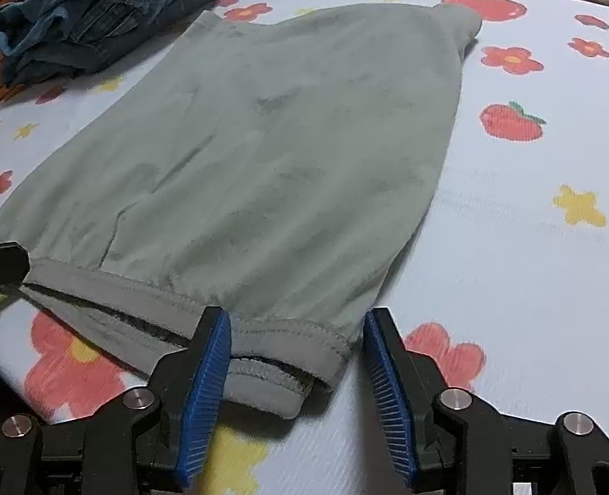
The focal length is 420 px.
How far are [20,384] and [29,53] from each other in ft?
1.103

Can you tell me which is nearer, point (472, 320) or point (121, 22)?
point (472, 320)

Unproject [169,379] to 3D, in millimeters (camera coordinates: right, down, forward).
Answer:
(-30, 30, 89)

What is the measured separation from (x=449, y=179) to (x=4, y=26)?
0.436m

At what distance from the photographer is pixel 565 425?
67 millimetres

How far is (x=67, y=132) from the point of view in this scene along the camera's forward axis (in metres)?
0.271

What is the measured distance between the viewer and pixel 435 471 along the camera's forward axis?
0.218 ft

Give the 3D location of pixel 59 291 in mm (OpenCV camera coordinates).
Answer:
(-103, 20, 157)

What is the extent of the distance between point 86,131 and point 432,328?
8.70 inches

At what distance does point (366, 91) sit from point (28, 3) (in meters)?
0.331

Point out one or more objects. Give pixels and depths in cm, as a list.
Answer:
- strawberry-print sheet (606,224): 14.4 cm

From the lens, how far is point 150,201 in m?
0.178

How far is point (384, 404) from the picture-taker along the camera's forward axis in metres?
0.093

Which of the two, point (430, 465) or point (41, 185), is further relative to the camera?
point (41, 185)

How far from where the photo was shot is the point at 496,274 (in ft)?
0.459

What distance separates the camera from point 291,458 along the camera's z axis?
114 mm

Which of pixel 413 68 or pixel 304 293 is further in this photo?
pixel 413 68

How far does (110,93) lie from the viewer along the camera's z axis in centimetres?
29.9
